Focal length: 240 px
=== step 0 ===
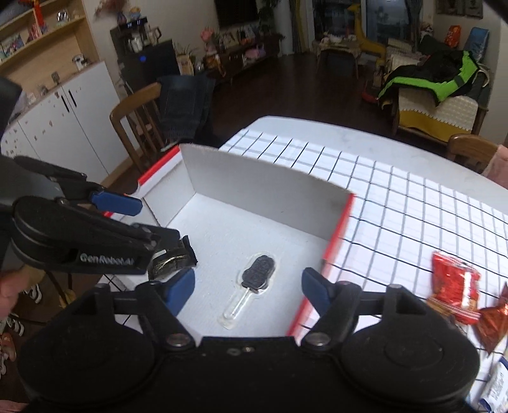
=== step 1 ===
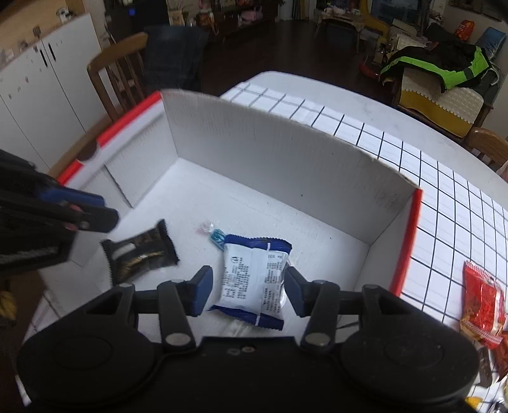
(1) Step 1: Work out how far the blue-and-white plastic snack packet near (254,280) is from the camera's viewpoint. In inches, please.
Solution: About 7.7 inches from the camera.
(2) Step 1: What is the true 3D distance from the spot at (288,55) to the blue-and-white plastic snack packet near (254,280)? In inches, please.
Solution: Roughly 102.6 inches in a straight line.
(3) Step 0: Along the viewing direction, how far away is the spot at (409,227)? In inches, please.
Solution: Roughly 12.6 inches from the viewpoint.
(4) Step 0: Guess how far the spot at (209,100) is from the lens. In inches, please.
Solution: It's roughly 42.0 inches from the lens.
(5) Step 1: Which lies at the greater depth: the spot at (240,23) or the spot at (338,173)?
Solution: Farther: the spot at (240,23)
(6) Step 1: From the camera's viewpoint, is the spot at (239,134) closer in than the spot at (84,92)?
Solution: yes
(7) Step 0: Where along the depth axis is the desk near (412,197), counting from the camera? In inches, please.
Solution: 14.1 inches from the camera.
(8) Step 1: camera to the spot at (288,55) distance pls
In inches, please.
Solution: It's 80.9 inches away.
